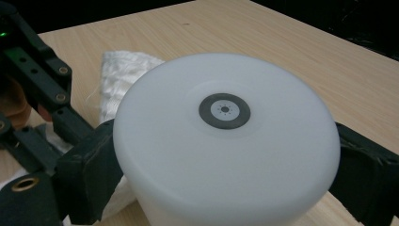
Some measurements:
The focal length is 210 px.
From the lens, the white cylinder at (226, 155) is about 2.4 inches away.
Measured from the camera, pixel (278, 146) is 2.5 inches away.
The nearer to the camera, of pixel (33, 72) and pixel (228, 86), is pixel (228, 86).
From where the picture was taken, pixel (325, 49) is about 14.0 inches away.
